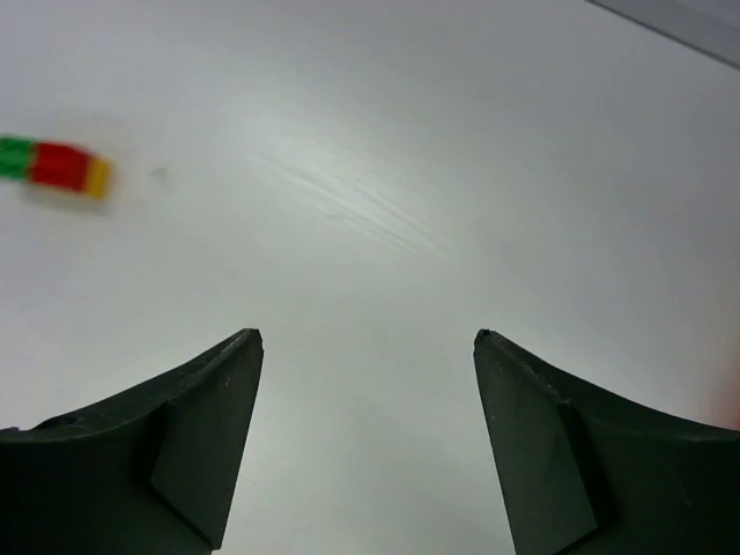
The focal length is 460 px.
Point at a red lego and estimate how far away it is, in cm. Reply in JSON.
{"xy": [60, 167], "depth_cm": 31.4}
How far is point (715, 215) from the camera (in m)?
0.28
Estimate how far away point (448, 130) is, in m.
0.31
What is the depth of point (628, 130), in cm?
29.1
